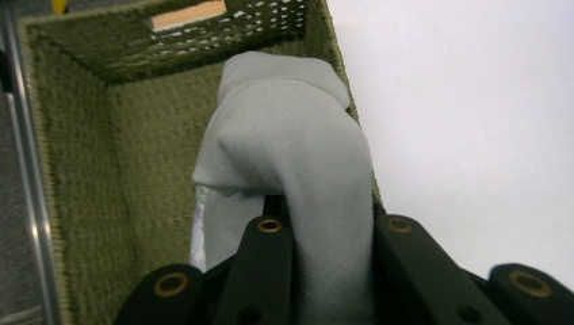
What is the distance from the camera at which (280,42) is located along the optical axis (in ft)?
1.181

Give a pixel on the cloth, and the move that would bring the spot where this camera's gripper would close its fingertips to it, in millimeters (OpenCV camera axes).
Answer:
(298,156), offset (-7, -9, -36)

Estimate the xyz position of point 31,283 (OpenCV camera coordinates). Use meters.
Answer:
(-0.836, 0.396, 0.956)

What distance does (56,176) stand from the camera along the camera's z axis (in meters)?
0.236

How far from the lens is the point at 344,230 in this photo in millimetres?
74

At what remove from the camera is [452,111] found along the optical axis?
36.0 cm

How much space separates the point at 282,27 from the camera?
1.105 ft

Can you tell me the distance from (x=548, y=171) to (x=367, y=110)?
0.754 feet

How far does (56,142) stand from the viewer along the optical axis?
245mm

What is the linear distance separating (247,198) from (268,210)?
1.41 inches

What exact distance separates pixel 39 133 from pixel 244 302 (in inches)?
10.50

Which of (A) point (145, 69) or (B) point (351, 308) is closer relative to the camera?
(B) point (351, 308)

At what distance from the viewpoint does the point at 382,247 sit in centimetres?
7.3

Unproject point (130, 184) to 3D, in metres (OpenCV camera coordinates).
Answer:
(-0.182, 0.026, 0.339)

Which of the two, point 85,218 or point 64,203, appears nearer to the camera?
point 64,203

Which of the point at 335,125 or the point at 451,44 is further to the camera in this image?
the point at 451,44

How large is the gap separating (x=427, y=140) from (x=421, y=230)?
1.036ft

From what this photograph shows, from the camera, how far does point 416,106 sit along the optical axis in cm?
36.1

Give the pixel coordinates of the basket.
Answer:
(87,148)
